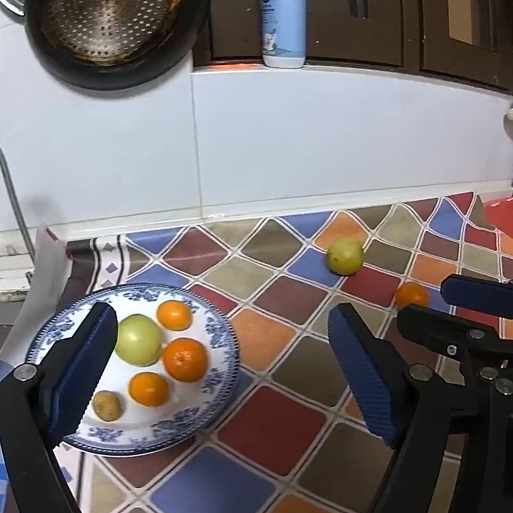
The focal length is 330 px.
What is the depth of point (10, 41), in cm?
30.5
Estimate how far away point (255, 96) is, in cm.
39.5
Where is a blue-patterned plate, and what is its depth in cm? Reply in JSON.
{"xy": [142, 431], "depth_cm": 21.5}
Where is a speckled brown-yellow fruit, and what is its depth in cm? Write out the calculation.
Position in the image: (345, 258)
Endpoints: (343, 237), (346, 275)
Span in pixels = √((346 − 343)² + (275 − 237)²) = 38 px
True span ≈ 4.7 cm
Depth = focal length × true span ÷ span in pixels = 330 × 4.7 ÷ 38 = 40.8 cm
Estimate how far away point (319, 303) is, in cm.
35.3
